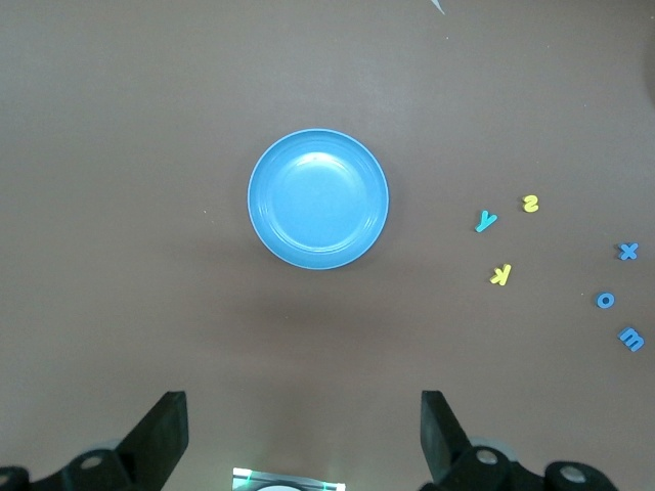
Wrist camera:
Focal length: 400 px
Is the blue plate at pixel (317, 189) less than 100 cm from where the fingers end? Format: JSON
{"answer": true}
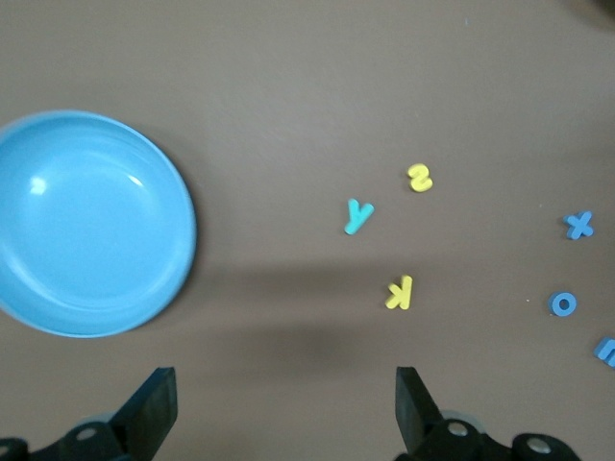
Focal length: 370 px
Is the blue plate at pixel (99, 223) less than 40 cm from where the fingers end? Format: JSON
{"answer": true}
